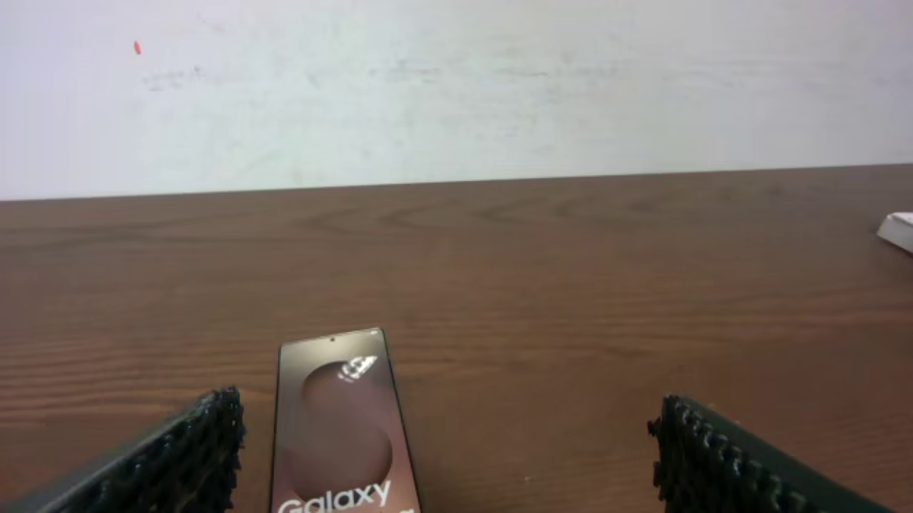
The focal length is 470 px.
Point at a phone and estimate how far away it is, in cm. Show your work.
Position in the image: (340, 446)
Edge pixels: (276, 420), (401, 420)
Apparent size = 401 - 276 = 125 px
Physical size ≈ 7.9 cm
Depth = focal length · physical size / apparent size = 470 · 7.9 / 125 = 29.7 cm
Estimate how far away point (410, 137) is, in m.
0.582
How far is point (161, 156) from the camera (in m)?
0.532
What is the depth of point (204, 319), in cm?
36.7
